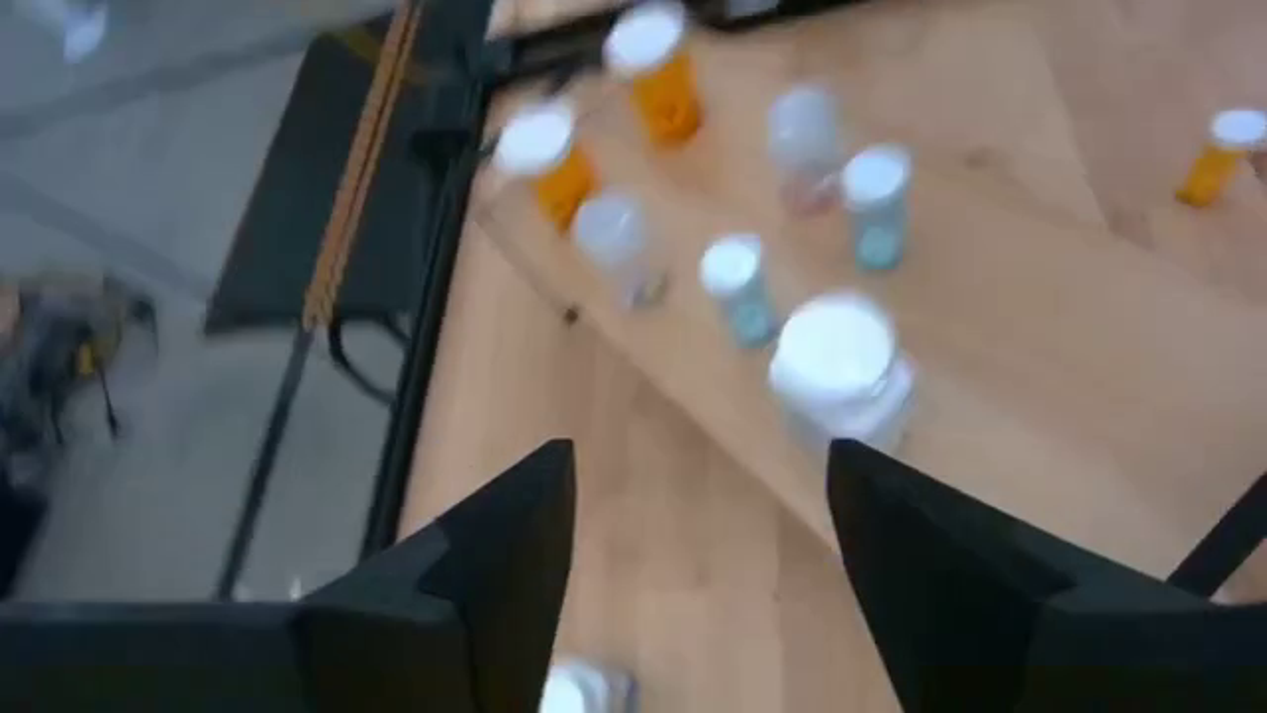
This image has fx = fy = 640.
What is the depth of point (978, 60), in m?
0.54
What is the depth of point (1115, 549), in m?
0.24
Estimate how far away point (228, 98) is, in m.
2.76
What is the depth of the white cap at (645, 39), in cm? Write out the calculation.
Real size ≈ 4.4 cm
Opposite edges: (606, 39), (682, 39)
Size in the image = 682 - 606 = 76 px
Distance from the camera = focal length * real size / size in the image = 640 * 4.4 / 76 = 37.1 cm
